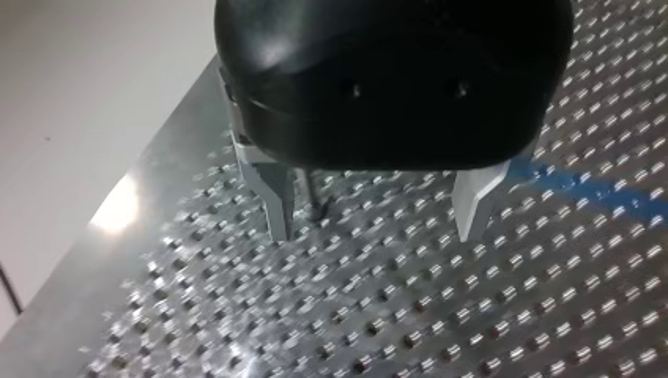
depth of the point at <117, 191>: 0.315 m.
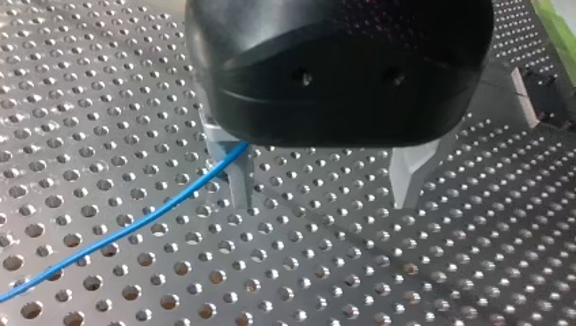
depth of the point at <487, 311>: 0.260 m.
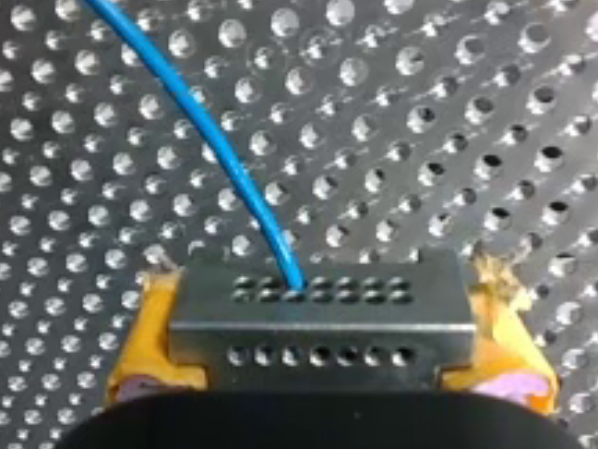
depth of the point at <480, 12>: 0.264 m.
